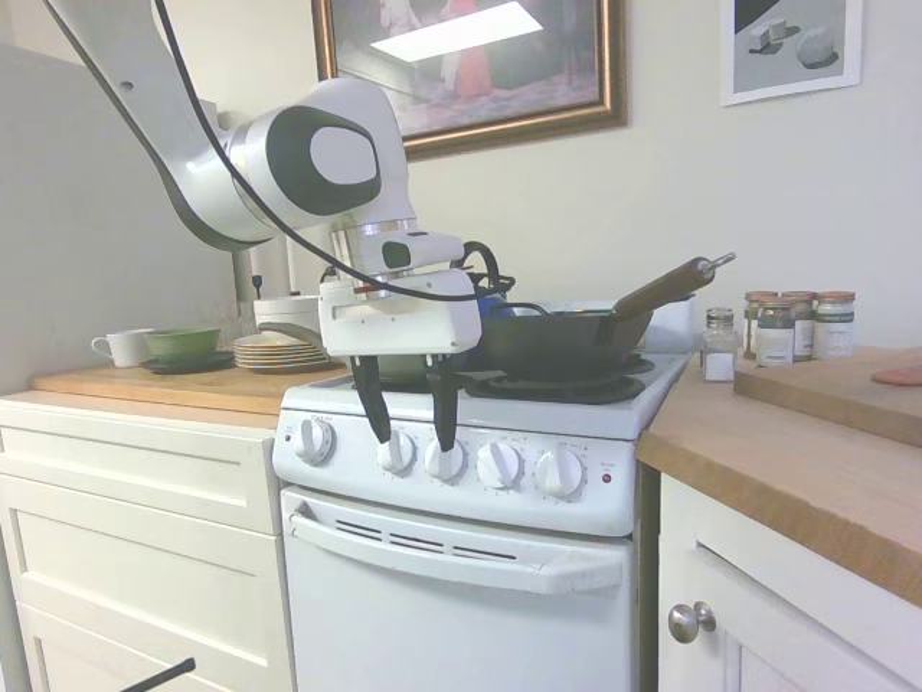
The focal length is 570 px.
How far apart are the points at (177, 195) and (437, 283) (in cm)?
23.4
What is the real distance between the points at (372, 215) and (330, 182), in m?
0.076
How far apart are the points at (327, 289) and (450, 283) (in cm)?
16.3
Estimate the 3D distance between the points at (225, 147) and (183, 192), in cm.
6.2
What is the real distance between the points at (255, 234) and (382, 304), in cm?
13.0
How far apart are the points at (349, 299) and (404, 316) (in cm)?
7.8
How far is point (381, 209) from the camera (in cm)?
51.7
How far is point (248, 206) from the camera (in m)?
0.458
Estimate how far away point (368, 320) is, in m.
0.568
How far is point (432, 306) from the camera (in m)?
0.507
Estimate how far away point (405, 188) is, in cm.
54.1
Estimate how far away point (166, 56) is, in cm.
46.4
